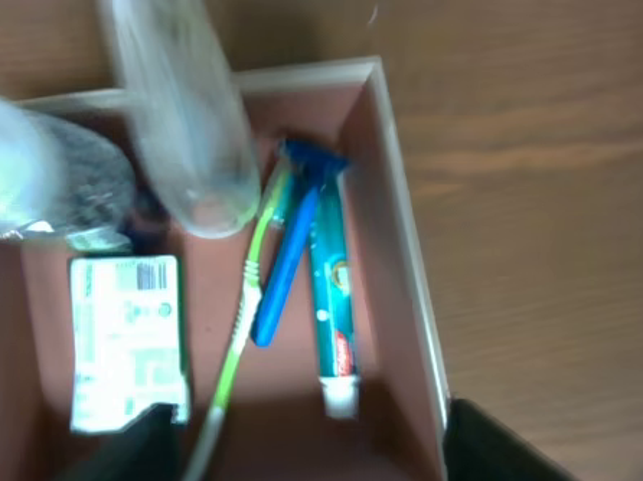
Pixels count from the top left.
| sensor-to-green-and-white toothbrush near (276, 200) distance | 26.4 centimetres |
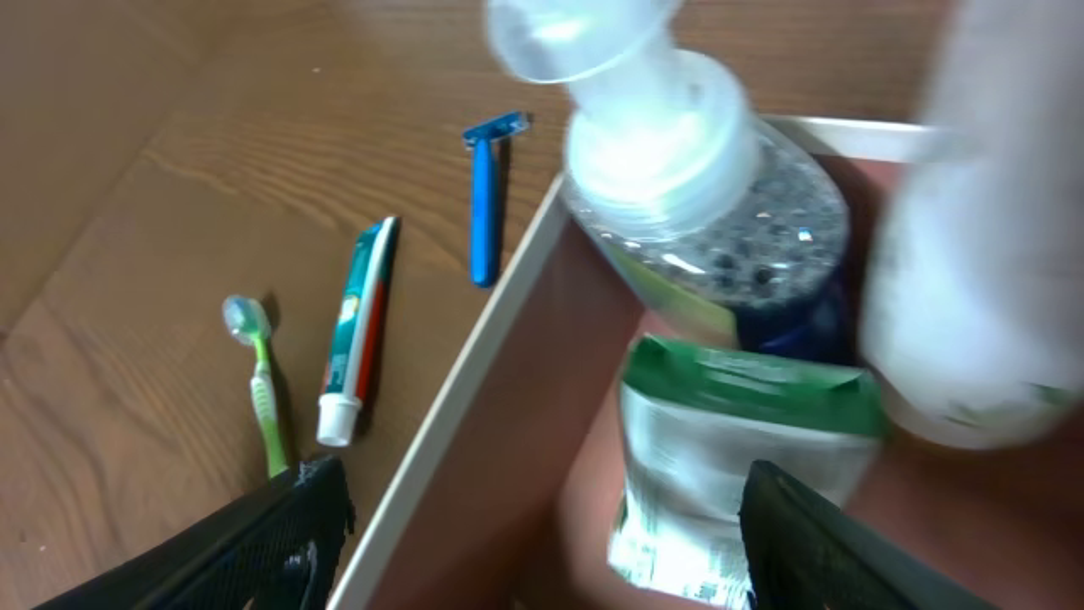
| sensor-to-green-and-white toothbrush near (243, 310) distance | 36.5 centimetres |
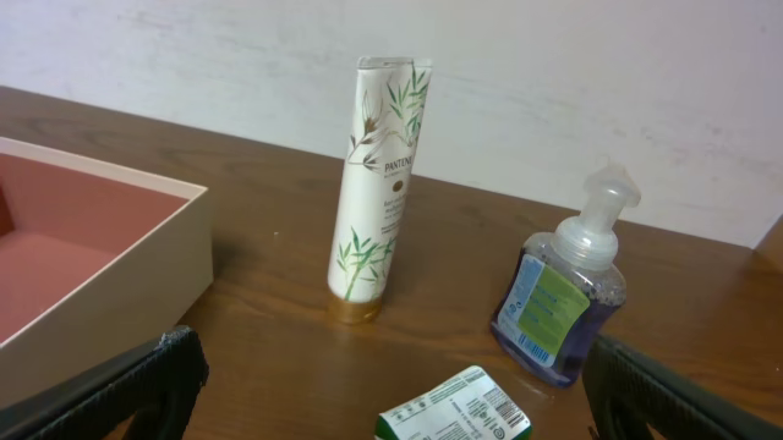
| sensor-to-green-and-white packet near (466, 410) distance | 25.1 centimetres |
